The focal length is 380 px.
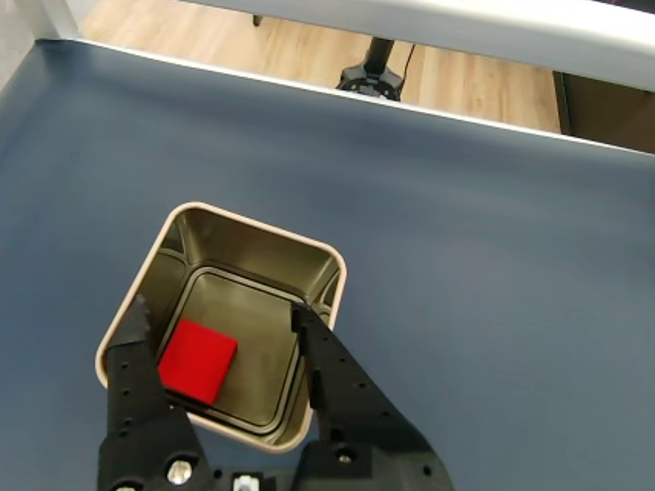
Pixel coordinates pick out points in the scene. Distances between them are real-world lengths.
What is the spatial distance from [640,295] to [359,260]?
0.634 ft

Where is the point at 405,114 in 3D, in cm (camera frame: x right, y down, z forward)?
(7.0, -12.1, 35.6)

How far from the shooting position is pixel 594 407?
265mm

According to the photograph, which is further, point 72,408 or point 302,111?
point 302,111

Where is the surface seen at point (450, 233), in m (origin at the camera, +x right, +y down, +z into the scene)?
(0.091, -0.009, 0.307)

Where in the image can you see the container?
(244, 227)

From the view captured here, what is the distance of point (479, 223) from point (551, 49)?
0.130m

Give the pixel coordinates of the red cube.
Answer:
[197,361]

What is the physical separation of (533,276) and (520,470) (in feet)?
0.409

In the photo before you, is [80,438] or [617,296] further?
[617,296]

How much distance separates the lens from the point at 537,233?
0.315m

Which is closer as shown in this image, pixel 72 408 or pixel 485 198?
pixel 72 408

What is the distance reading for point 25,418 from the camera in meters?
0.214

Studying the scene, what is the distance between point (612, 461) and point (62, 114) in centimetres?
47.9

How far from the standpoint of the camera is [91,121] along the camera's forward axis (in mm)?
311

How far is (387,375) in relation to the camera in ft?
0.842

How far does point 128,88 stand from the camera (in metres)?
0.333

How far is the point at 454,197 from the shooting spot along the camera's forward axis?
1.056ft

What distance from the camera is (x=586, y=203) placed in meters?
0.332
